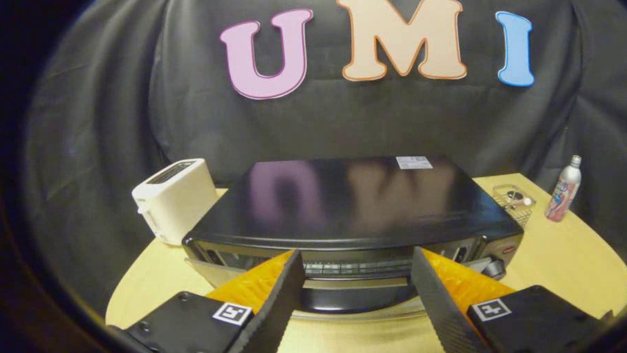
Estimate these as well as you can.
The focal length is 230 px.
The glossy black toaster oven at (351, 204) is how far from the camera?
approx. 22.7 centimetres
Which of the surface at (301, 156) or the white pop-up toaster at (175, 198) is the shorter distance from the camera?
the white pop-up toaster at (175, 198)
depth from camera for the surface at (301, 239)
approx. 18.6 centimetres
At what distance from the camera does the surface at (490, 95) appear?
approx. 46.8 centimetres
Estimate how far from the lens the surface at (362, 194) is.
approx. 24.2 centimetres
